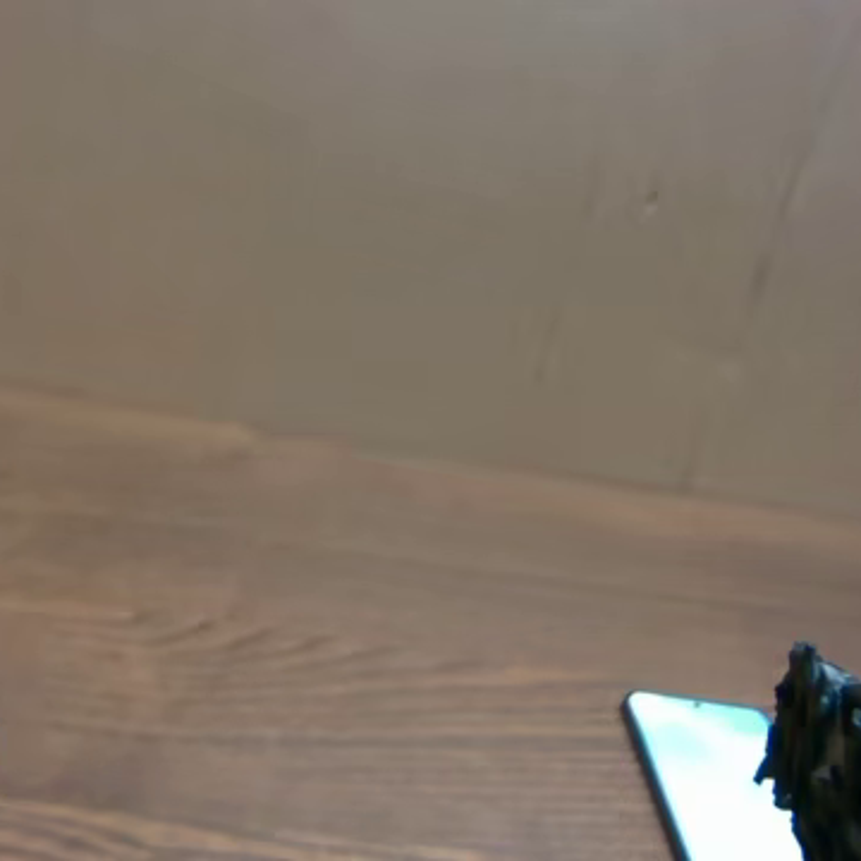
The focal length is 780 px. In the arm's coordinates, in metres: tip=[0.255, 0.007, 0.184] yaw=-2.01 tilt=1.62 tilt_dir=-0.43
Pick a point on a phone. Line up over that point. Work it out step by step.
Phone: at (699, 737)
Going straight down, the gripper lands: below the image
Error right in the image ≈ 0.204 m
Error up in the image ≈ 0.212 m
Image right, in the arm's axes = (cos(yaw), sin(yaw)) = (cos(-2.01), sin(-2.01)) = (-0.425, -0.905)
Image up, in the arm's axes = (-sin(yaw), cos(yaw)) = (0.905, -0.425)
Move = error right × image right + error up × image up = 0.204 × (-0.425, -0.905) + 0.212 × (0.905, -0.425) = (0.105, -0.275) m
Target = tip + move = (0.255, 0.007) + (0.105, -0.275) = (0.360, -0.268) m
Distance to move = √(0.105² + (-0.275)²) = 0.294 m
Lined up before the move (within 0.02 m)? 0.294 ≥ 0.02, so no
